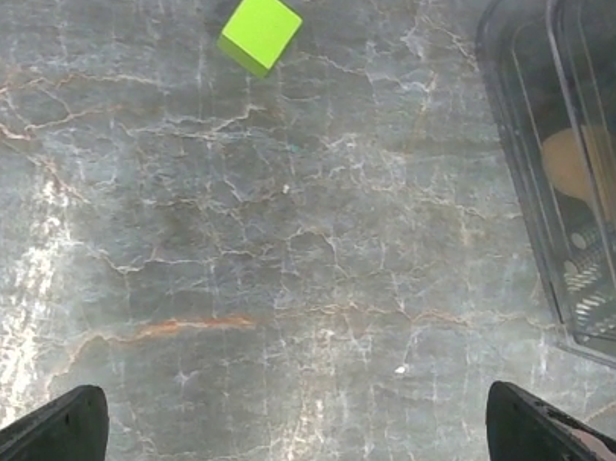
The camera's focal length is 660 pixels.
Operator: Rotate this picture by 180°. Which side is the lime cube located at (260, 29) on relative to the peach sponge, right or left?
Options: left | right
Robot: right
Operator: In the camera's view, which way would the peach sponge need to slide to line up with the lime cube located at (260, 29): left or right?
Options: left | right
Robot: left
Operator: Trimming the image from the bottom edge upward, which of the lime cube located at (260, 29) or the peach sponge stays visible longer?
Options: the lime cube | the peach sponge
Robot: the lime cube
